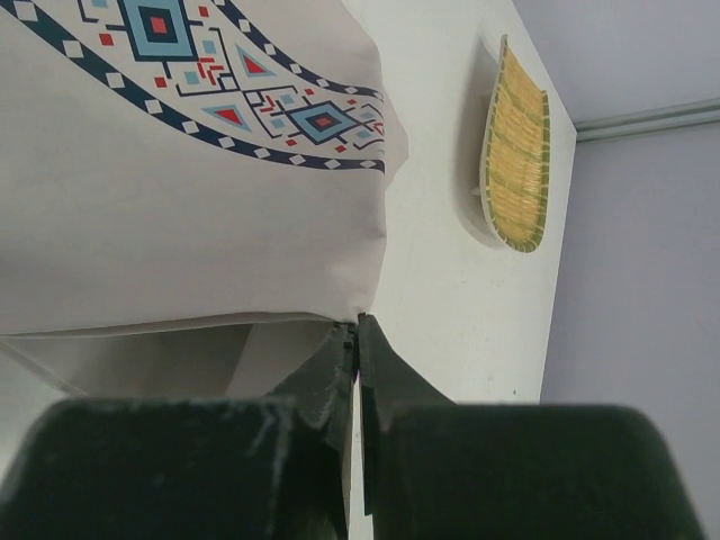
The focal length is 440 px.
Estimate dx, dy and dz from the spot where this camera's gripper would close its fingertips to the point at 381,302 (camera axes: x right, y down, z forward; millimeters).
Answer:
(18, 6, 206)

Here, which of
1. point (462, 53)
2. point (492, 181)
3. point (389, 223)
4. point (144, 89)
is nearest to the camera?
point (144, 89)

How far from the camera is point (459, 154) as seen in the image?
0.44m

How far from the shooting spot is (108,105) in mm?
188

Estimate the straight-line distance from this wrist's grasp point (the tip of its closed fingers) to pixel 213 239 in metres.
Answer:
0.08

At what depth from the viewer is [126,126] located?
0.629ft

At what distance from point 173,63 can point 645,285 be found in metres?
0.67

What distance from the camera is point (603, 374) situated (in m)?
0.63

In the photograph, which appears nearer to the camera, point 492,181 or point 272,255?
point 272,255

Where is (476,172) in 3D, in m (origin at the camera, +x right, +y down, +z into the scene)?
(0.123, -0.108, 0.470)

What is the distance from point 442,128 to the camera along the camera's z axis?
0.42m

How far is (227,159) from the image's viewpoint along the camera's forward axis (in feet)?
0.70

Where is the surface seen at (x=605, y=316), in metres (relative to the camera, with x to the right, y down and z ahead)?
(0.367, 0.066, 0.654)

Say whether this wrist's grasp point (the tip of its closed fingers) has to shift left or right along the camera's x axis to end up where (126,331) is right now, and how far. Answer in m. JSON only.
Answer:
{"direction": "left", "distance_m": 0.089}

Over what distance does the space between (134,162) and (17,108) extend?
43 mm

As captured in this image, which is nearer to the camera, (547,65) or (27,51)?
(27,51)

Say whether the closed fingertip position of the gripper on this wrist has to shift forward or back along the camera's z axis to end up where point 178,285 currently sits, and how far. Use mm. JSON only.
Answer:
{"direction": "forward", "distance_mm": 21}

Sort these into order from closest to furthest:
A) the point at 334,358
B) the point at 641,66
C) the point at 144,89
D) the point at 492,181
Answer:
the point at 334,358 → the point at 144,89 → the point at 492,181 → the point at 641,66

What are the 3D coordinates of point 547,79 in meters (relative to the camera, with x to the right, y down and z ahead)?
(0.266, -0.278, 0.622)

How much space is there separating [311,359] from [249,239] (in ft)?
0.33

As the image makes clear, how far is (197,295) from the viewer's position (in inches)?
6.49

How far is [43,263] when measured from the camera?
6.39 inches

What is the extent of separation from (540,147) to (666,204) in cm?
27.1

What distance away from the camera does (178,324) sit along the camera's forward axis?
162mm

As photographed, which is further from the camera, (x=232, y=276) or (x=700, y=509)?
(x=700, y=509)

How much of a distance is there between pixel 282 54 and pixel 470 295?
30.7 centimetres

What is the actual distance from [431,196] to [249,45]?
21.4 centimetres
